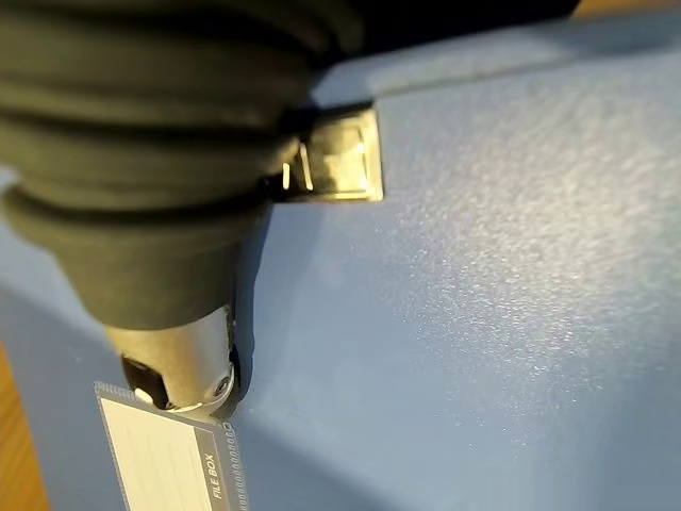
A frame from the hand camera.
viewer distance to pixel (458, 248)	0.076 metres
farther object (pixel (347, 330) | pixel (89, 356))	pixel (89, 356)
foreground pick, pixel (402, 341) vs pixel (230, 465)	pixel (402, 341)
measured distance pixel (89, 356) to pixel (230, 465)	0.080 metres
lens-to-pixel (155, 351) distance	0.090 metres
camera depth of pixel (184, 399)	0.102 metres
